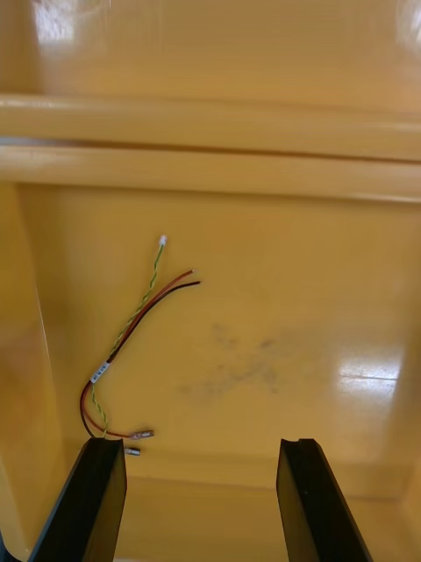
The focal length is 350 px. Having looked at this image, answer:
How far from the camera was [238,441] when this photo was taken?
28.5cm

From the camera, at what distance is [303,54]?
6.83 inches

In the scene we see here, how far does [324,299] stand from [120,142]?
6.31 inches

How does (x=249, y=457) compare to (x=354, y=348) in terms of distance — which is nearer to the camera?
(x=354, y=348)

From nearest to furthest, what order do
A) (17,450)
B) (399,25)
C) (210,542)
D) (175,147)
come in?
1. (175,147)
2. (399,25)
3. (17,450)
4. (210,542)

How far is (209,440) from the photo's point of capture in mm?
286

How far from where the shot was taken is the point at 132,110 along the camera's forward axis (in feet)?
0.43

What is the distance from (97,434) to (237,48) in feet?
0.96

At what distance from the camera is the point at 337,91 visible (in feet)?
0.59

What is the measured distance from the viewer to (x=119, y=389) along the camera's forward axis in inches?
10.60

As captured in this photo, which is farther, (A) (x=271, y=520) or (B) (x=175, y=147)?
(A) (x=271, y=520)

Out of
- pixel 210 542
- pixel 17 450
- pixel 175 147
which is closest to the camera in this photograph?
pixel 175 147

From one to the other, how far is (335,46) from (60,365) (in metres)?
0.27

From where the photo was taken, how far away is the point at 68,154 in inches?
5.46

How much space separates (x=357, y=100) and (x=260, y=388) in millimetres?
198

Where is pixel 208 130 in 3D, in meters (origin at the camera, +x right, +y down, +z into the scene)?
(0.002, -0.058, 0.132)

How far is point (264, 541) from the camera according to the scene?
0.28 metres

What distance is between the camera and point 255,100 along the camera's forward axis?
0.18 meters

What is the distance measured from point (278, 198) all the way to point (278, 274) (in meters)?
0.05

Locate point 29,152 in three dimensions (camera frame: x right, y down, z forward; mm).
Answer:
(-70, -52, 139)

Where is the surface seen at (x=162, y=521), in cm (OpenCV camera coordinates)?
(-3.4, 20.4, 29.1)

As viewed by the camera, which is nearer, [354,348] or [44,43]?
[44,43]

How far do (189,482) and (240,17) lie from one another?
343mm
